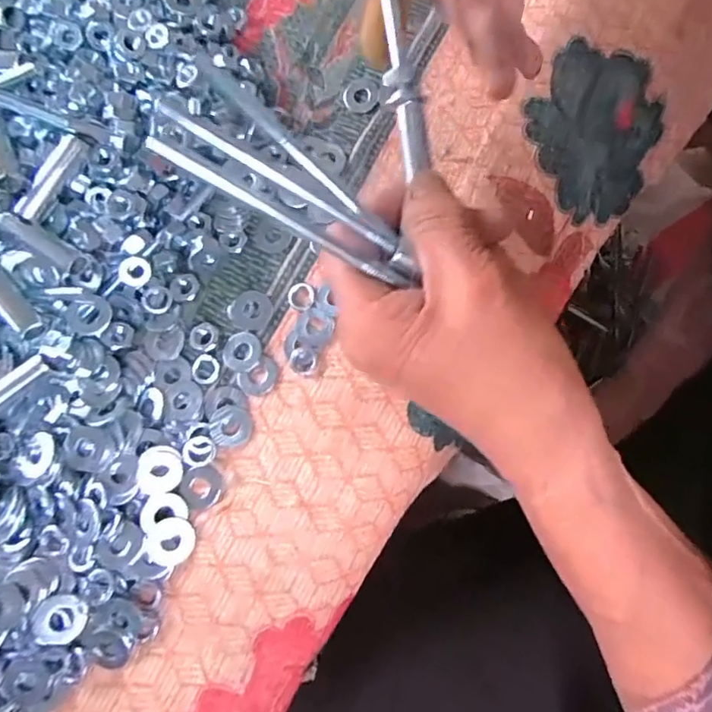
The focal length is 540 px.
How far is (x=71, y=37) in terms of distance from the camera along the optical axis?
0.877 ft

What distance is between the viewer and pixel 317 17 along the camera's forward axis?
28.6 centimetres

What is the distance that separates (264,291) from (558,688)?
0.23 metres

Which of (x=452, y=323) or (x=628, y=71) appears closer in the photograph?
(x=452, y=323)

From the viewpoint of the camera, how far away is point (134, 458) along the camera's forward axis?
0.26 metres

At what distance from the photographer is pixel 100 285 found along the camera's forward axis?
0.868 feet

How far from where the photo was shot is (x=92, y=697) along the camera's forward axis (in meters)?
0.25

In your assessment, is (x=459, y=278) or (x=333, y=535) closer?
(x=459, y=278)

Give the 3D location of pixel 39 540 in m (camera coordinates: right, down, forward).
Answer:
(-0.135, 0.078, 0.254)

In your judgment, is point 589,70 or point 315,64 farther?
point 315,64

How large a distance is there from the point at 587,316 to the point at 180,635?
0.43 m

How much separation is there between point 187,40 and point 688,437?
1.283ft

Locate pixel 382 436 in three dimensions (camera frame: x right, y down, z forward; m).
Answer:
(0.012, 0.035, 0.246)

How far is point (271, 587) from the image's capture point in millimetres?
242

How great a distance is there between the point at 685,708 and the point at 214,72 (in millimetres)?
338

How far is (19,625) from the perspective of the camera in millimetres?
252

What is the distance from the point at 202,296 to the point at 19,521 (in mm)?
124

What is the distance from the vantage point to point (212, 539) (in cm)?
25.1

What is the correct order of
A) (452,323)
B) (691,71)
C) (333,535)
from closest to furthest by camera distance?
(452,323)
(333,535)
(691,71)

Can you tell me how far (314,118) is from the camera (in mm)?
280

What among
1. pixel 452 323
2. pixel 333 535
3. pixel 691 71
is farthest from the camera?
pixel 691 71

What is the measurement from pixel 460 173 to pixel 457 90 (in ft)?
0.15

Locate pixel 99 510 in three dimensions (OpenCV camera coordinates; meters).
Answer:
(-0.110, 0.065, 0.252)
